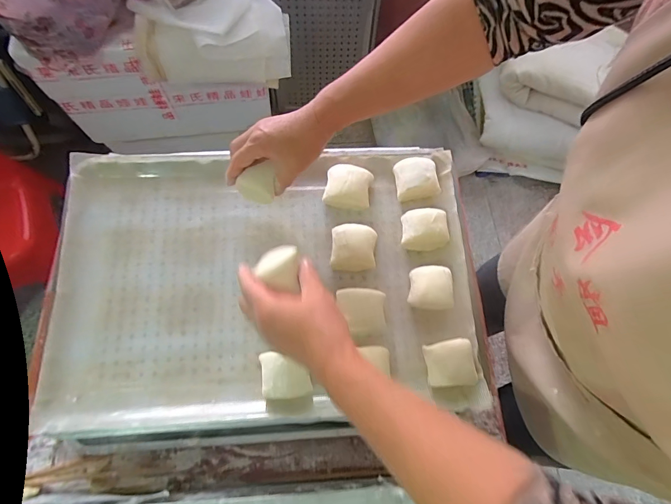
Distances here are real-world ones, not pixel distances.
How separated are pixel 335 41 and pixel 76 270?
109.3 cm

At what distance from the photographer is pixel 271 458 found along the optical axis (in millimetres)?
532

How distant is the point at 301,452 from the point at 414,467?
1.029ft

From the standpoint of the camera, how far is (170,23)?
2.827 feet

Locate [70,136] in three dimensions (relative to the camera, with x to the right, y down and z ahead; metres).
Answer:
(-0.982, -0.430, 1.339)

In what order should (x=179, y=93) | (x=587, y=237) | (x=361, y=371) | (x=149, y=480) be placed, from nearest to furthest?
(x=587, y=237) < (x=361, y=371) < (x=149, y=480) < (x=179, y=93)

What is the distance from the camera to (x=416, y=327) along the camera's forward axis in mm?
515

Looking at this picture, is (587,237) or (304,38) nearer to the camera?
(587,237)

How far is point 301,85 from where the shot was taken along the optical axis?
1347mm

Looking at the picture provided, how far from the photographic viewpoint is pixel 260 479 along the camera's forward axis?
519 mm

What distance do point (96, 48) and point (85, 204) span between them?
547 millimetres

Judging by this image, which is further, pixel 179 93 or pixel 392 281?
pixel 179 93

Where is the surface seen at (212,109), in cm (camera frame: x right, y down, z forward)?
(-38.1, -44.2, 111.8)

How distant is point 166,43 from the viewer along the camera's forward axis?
86.5 centimetres

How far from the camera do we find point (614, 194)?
0.706 ft

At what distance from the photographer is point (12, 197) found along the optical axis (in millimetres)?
1041

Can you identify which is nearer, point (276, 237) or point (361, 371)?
point (361, 371)

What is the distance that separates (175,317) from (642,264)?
507mm

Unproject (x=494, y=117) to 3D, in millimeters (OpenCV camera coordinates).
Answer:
(560, -476, 1274)

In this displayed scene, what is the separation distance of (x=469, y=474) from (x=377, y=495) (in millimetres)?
205

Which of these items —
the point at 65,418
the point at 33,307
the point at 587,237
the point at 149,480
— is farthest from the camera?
the point at 33,307

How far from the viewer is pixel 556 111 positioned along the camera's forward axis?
48.38 inches

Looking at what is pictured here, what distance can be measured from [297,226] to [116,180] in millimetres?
285
